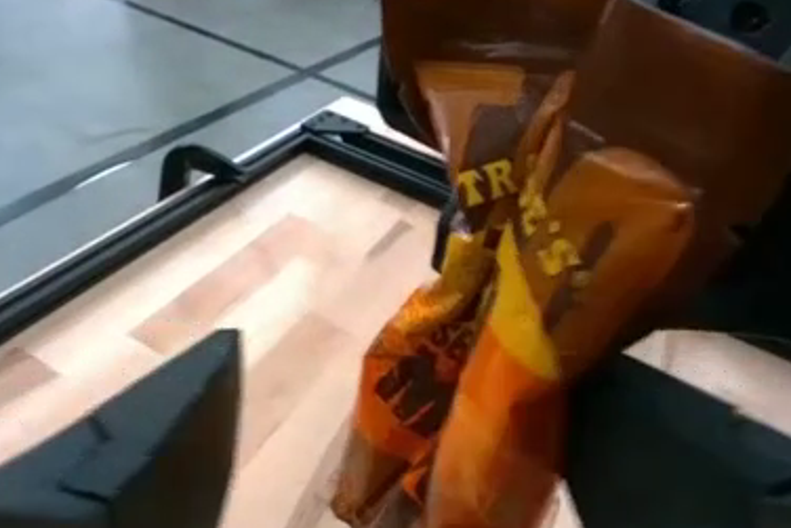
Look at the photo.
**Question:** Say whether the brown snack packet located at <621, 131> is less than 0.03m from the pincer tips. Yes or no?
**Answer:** No

